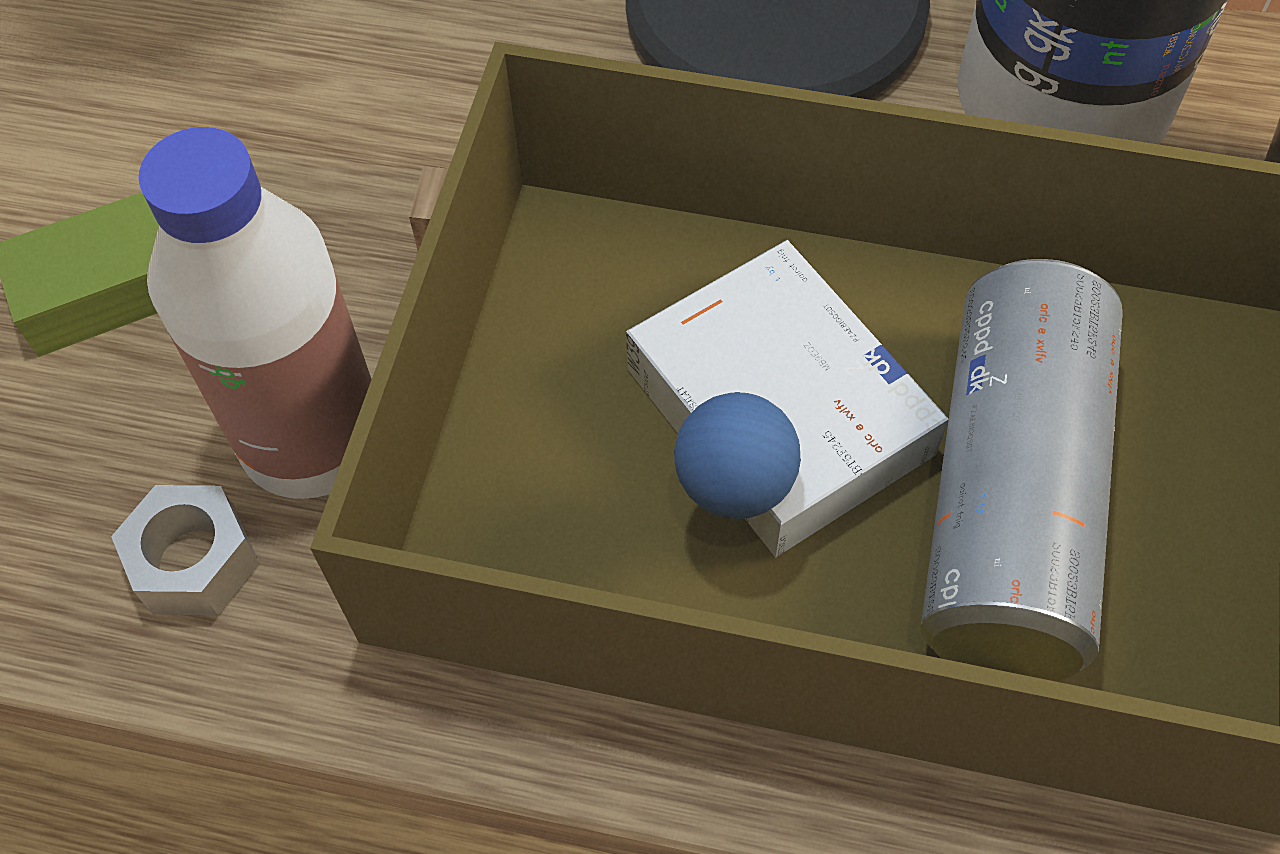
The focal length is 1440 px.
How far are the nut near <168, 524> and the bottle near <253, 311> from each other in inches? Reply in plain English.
The nut near <168, 524> and the bottle near <253, 311> are 4.4 inches apart.

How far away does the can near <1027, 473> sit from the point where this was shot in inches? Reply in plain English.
The depth of the can near <1027, 473> is 17.4 inches.

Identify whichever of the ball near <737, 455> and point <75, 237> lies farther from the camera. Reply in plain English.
Comparing point <75, 237> and the ball near <737, 455>, the more distant object is point <75, 237>.

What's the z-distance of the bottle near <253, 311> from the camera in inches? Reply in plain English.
From the viewpoint of this photo, the bottle near <253, 311> is 16.2 inches away.

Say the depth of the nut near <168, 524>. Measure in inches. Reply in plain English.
Looking through the camera, the nut near <168, 524> is about 19.2 inches away.

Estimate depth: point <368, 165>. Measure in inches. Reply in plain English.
As far as I can tell, point <368, 165> is 22.7 inches from the camera.

